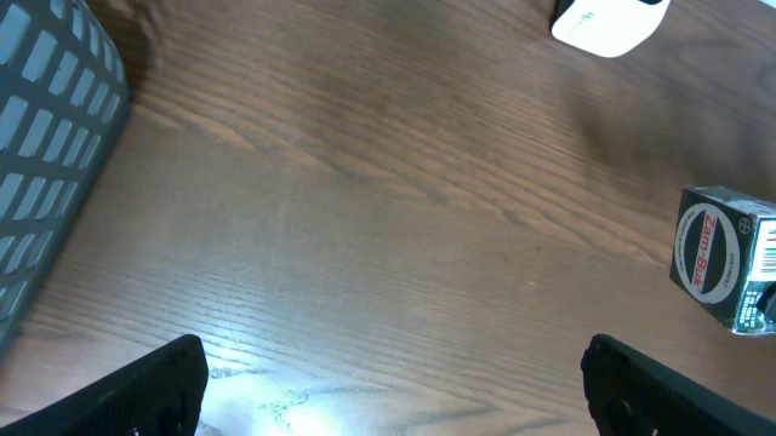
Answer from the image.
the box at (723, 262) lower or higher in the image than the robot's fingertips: Higher.
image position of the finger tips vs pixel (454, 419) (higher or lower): Higher.
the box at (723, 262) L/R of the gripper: Right.
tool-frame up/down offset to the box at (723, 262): Down 1.4 inches.
